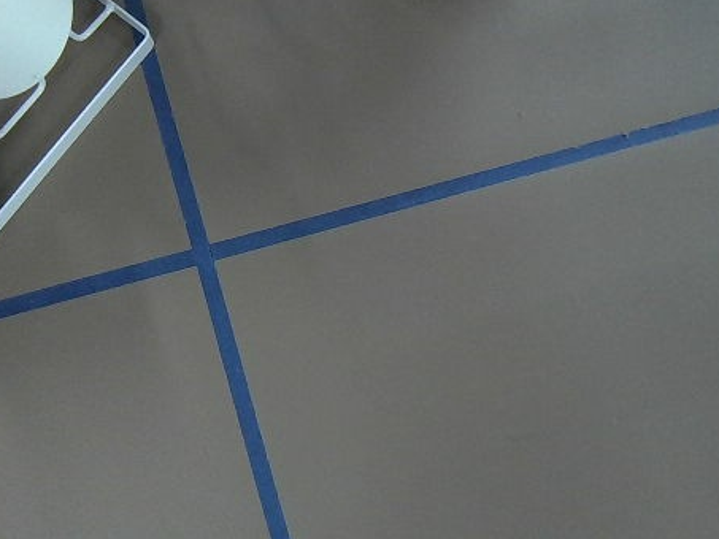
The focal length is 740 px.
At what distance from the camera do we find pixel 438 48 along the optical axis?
45.1 cm

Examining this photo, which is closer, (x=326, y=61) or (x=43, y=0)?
(x=43, y=0)

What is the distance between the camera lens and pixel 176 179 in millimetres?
430

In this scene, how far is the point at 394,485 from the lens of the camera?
16.62 inches

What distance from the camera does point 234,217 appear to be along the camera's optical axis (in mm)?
431

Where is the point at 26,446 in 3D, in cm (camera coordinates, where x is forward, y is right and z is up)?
(40.8, -18.1, -9.6)

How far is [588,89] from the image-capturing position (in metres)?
0.456

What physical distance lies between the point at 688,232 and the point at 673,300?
0.044m

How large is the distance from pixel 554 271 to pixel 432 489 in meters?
0.147

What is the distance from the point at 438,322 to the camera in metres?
0.434

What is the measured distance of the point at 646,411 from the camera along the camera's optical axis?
43.8 cm

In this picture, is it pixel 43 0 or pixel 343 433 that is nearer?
pixel 43 0

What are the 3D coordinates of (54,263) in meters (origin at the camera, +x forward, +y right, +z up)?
(0.420, -0.170, 0.003)

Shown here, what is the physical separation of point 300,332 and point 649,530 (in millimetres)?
237

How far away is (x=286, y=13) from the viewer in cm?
44.5

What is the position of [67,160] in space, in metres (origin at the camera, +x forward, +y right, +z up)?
(0.426, -0.166, 0.062)

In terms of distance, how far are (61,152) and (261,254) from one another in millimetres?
125

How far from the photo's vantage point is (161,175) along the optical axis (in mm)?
429

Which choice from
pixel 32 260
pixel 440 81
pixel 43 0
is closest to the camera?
pixel 43 0

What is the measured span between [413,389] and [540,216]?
0.426 feet

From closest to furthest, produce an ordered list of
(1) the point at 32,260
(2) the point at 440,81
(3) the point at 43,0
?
1. (3) the point at 43,0
2. (1) the point at 32,260
3. (2) the point at 440,81

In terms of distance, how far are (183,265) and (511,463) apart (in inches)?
8.73
